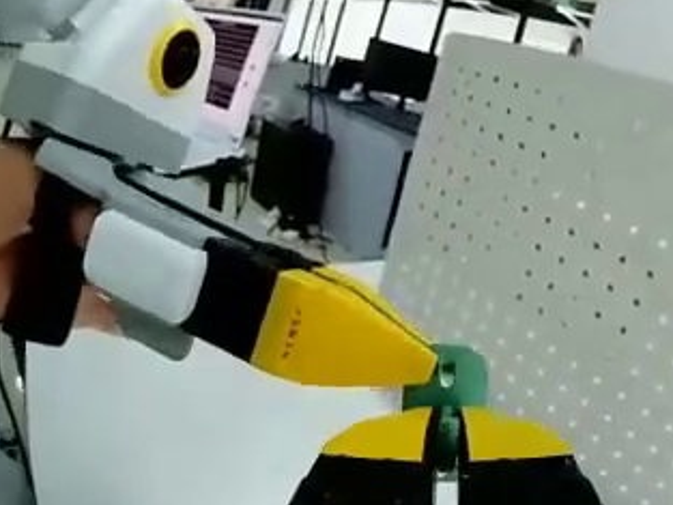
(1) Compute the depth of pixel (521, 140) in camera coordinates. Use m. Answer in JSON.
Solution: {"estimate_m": 0.372}
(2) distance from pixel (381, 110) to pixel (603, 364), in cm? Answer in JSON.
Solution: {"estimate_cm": 248.2}
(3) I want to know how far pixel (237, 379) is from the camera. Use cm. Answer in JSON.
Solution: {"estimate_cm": 45.0}
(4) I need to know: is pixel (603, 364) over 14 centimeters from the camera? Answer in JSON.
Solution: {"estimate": true}
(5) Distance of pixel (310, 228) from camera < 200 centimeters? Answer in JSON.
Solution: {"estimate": false}
